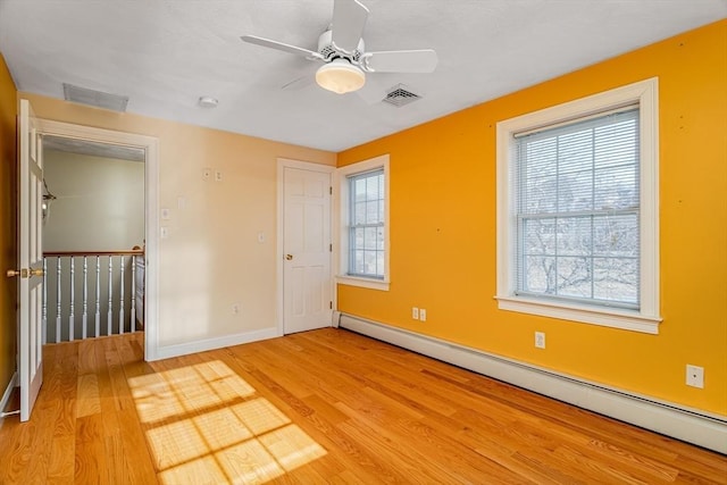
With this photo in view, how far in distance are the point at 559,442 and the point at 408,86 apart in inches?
103

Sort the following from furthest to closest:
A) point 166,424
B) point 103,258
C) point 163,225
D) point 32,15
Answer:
point 103,258
point 163,225
point 166,424
point 32,15

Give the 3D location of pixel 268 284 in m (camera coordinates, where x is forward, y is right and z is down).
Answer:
(4.25, -1.14, 0.51)

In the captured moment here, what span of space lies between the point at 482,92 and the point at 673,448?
2675 mm

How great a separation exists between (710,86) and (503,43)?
3.86ft

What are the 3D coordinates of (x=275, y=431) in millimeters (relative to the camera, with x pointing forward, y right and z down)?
(2211, -551, 1180)

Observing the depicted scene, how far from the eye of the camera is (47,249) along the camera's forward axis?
504 centimetres

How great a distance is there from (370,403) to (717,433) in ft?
6.55

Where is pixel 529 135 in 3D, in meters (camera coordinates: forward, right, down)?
(2.89, 1.36, -0.88)

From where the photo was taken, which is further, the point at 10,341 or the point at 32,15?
the point at 10,341

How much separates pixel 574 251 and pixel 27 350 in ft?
12.5

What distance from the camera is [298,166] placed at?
4.48 meters

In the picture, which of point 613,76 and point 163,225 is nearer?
point 613,76

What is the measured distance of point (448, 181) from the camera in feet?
11.3

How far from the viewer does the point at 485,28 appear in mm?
2029

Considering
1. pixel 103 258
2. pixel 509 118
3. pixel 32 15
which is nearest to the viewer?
pixel 32 15

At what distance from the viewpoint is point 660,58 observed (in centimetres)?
218

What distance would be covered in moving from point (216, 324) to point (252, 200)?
1446mm

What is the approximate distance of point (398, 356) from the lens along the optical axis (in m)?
3.59

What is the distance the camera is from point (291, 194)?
4434mm

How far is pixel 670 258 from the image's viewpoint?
213cm

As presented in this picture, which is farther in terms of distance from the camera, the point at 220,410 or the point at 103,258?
the point at 103,258

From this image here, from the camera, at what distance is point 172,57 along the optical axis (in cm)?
234
